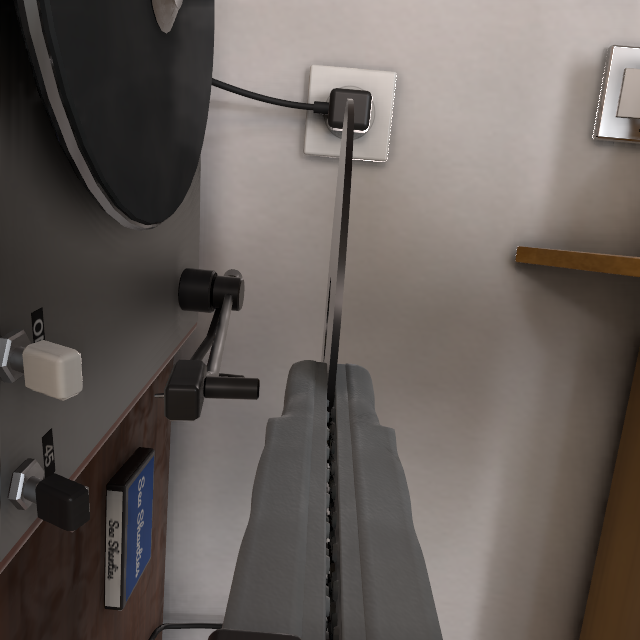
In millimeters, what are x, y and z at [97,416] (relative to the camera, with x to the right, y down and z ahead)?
(-96, 41, 232)

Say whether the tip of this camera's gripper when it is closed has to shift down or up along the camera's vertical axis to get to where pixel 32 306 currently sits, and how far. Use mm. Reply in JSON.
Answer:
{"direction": "up", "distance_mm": 25}

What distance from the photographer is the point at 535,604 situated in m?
0.628

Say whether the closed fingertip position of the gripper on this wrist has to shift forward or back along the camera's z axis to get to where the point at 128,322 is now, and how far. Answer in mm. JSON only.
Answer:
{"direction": "forward", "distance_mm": 91}

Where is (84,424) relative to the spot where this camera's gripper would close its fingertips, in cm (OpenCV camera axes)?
(-9.8, 2.2, 5.2)

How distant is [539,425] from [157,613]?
0.471 metres

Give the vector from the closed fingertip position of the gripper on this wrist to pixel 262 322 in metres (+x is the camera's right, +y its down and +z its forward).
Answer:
(-0.064, -0.018, 0.408)

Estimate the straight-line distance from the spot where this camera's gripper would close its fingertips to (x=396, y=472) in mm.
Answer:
59

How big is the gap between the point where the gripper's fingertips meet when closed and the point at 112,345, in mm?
121

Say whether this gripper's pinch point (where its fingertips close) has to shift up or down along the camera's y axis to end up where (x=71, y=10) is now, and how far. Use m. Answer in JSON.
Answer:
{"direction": "up", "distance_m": 0.110}

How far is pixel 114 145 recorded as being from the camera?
0.195 metres

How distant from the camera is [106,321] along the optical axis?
232 mm

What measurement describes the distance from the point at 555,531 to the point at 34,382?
616 millimetres

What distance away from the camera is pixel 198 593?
63.7 centimetres

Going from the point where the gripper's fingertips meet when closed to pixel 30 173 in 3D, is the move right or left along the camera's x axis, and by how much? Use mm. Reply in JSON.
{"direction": "left", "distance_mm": 91}

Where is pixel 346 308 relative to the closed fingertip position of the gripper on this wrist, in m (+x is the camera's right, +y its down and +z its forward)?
(0.025, -0.033, 0.403)

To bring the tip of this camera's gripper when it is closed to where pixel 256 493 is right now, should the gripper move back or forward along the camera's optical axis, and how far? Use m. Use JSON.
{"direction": "back", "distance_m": 0.067}

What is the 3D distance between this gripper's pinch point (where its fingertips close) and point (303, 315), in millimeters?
407

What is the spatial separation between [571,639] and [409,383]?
1.215 ft

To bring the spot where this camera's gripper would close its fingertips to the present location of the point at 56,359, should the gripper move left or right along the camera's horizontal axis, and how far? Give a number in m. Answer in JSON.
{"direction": "left", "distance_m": 0.074}
